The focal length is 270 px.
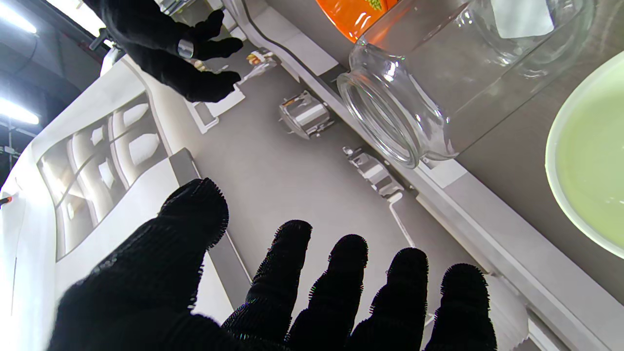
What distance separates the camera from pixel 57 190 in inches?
30.82

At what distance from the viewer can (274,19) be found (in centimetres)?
78.9

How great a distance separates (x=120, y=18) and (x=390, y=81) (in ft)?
0.849

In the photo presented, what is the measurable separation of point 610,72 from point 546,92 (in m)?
0.128

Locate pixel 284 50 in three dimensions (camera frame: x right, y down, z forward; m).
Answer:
(-0.055, -0.366, 0.721)

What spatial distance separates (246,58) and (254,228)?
1.614 feet

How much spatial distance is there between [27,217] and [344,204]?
0.979m

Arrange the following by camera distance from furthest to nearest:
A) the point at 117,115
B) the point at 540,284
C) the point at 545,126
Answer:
the point at 117,115
the point at 540,284
the point at 545,126

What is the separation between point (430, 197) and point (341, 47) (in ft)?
1.211

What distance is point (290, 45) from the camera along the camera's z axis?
724mm

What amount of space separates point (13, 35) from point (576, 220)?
4.281 m

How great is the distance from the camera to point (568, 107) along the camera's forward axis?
0.451 feet

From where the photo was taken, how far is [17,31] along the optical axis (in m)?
2.666

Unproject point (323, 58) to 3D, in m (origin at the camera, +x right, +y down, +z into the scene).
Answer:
(0.047, -0.321, 0.671)

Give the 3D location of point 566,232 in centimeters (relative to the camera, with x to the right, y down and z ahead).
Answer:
(34.7, 6.1, 34.8)

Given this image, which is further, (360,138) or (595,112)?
(360,138)

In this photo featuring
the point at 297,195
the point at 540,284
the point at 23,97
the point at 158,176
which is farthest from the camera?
the point at 23,97

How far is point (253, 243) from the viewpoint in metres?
0.526

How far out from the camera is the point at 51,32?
2910 mm

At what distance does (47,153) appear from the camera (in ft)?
2.780

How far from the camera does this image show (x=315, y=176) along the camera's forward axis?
1.799ft

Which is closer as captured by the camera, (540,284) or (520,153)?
(520,153)

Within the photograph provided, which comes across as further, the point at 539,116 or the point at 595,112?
the point at 539,116
